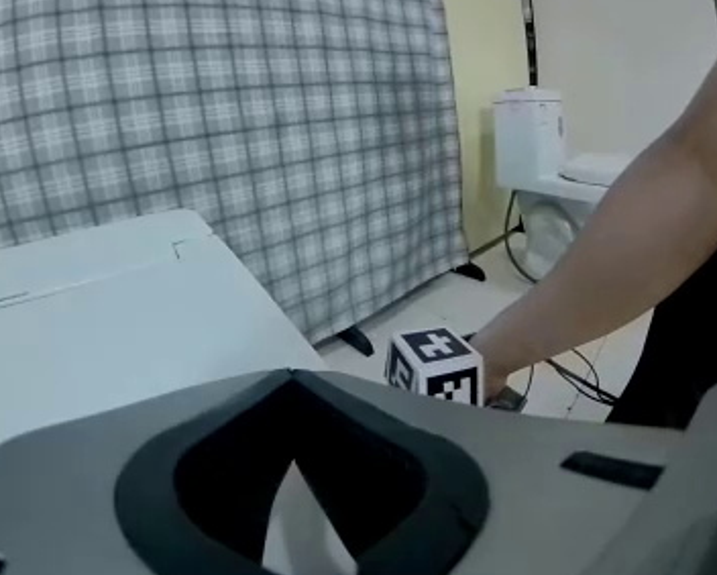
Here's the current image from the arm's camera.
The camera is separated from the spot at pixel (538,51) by 115 cm.
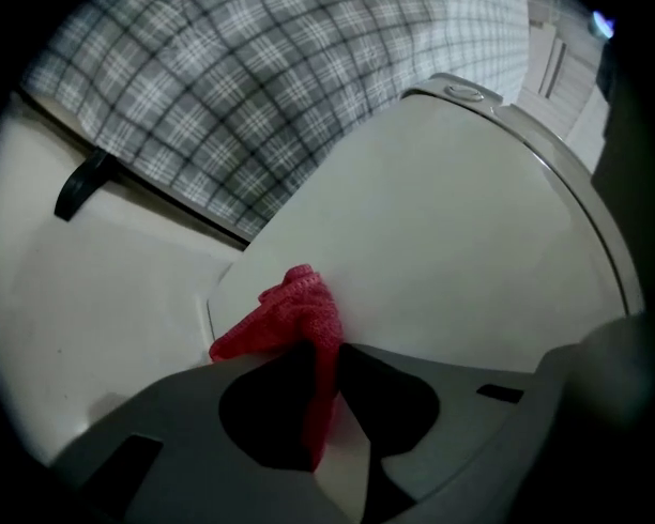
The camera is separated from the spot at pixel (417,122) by 11 cm.
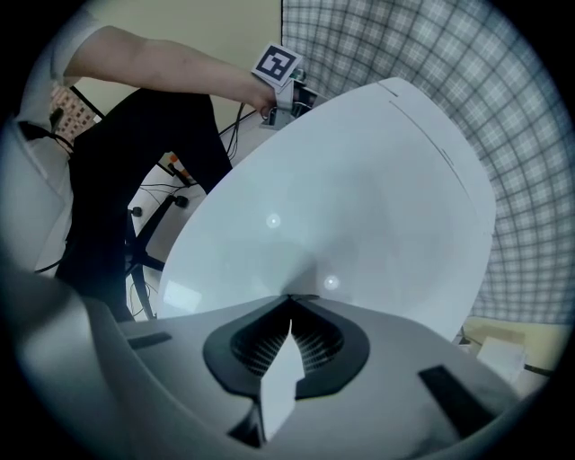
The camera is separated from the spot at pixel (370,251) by 12 cm.
